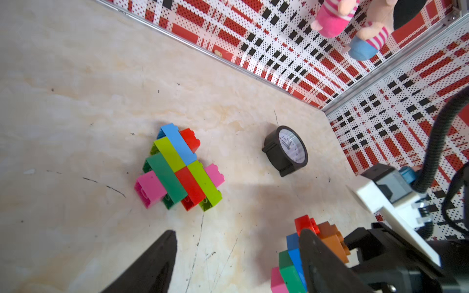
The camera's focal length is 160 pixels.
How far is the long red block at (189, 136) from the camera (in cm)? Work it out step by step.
Real size: about 3.4 cm
Edges: (184, 129), (197, 148)
Apparent size = sqrt((197 - 184)^2 + (148 - 129)^2) = 23 px
Depth = focal length * real size / apparent size = 160 * 3.4 / 23 = 23.7 cm
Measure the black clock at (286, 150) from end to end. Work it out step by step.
Real size: about 9.5 cm
Edges: (272, 132), (299, 168)
Apparent size = sqrt((299 - 272)^2 + (168 - 132)^2) = 45 px
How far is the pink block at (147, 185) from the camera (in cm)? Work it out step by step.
Real size: about 3.4 cm
Edges: (141, 175), (157, 201)
Apparent size = sqrt((157 - 141)^2 + (201 - 175)^2) = 31 px
Depth = focal length * real size / apparent size = 160 * 3.4 / 31 = 17.5 cm
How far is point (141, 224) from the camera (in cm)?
19.5
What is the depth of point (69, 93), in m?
0.22
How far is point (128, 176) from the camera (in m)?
0.21
